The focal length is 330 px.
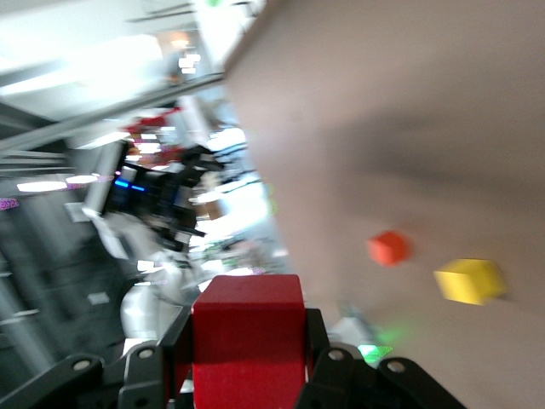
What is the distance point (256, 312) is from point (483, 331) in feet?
1.827

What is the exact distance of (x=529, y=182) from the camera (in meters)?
0.375

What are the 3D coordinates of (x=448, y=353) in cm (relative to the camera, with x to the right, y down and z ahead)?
(35.1, 29.8, 66.0)

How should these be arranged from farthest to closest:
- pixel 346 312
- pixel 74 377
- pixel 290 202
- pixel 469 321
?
pixel 290 202 → pixel 346 312 → pixel 469 321 → pixel 74 377

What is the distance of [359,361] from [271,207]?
139.7cm

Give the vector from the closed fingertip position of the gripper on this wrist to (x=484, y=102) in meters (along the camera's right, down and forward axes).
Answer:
(0.259, -0.182, 0.223)

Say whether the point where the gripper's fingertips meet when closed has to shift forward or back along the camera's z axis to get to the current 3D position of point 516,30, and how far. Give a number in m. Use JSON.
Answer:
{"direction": "forward", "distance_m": 0.163}

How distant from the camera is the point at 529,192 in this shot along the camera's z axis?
37.9cm

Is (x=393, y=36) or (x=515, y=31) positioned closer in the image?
(x=515, y=31)

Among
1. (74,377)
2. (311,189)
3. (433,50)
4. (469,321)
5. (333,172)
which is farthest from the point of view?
(311,189)

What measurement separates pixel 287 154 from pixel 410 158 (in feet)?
1.824

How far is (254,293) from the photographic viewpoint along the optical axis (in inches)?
6.26

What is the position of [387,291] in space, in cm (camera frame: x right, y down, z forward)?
(27.5, 20.9, 79.7)

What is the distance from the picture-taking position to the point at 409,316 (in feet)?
2.456

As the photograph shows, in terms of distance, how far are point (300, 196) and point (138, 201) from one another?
0.688 meters

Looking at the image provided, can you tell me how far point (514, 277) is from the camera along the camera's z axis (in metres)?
0.442

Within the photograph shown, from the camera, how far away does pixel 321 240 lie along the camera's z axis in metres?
1.079

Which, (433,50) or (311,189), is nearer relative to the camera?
(433,50)

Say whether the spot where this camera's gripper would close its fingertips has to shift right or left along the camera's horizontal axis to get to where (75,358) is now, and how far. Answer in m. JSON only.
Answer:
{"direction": "left", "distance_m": 0.056}

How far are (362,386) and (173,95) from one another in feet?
4.989

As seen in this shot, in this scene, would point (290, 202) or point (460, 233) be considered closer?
point (460, 233)

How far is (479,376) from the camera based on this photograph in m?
0.599

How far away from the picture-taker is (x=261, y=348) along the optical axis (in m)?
0.145

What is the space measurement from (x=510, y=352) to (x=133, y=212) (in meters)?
0.608

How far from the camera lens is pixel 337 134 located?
0.723 metres

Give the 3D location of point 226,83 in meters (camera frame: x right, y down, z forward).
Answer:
(-0.200, -0.511, 1.379)

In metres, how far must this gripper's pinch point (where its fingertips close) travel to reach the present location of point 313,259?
1.095
